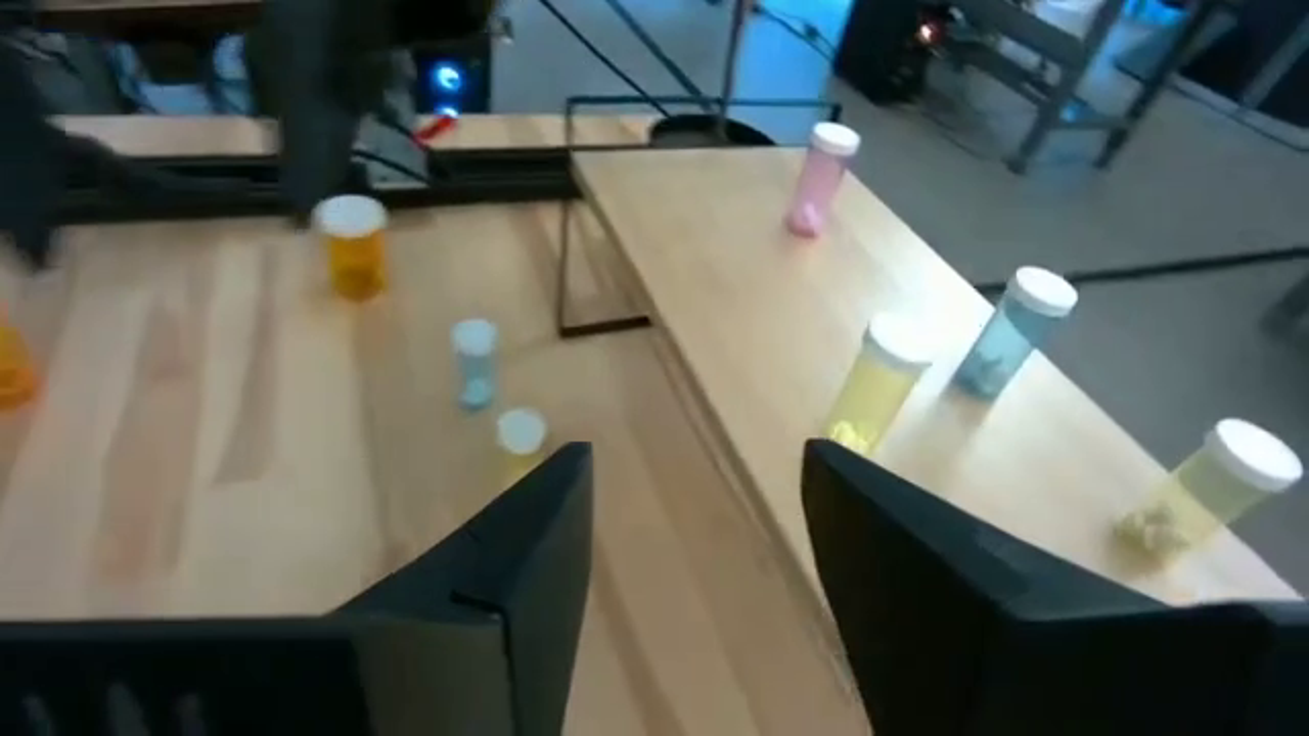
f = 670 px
lens-to-cap @ 1248,448 distance (metres) ... 0.224
required jaw opening for the blue bottle @ 1037,299 (metres) ... 0.022
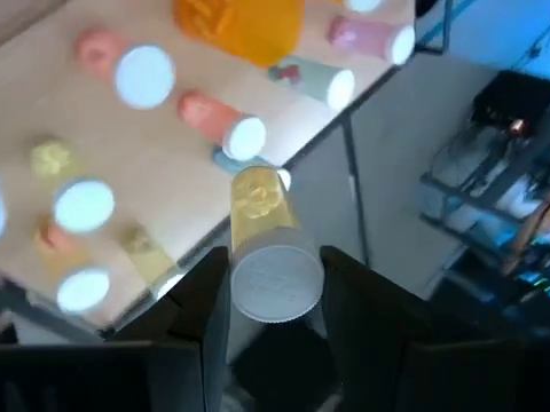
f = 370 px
lens-to-white cap @ 143,70 distance (metres) ... 0.156
required jaw opening for the yellowish bottle @ 276,262 (metres) ... 0.021
